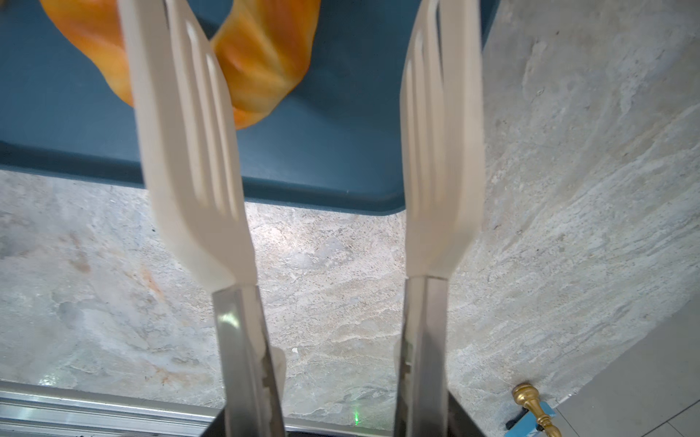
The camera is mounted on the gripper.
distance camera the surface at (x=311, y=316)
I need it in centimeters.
21.4

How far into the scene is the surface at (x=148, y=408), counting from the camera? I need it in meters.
0.241

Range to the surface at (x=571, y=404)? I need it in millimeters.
334

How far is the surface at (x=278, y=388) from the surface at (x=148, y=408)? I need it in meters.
0.258

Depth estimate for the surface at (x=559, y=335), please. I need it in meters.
0.269

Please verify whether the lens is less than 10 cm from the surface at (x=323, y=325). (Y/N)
N

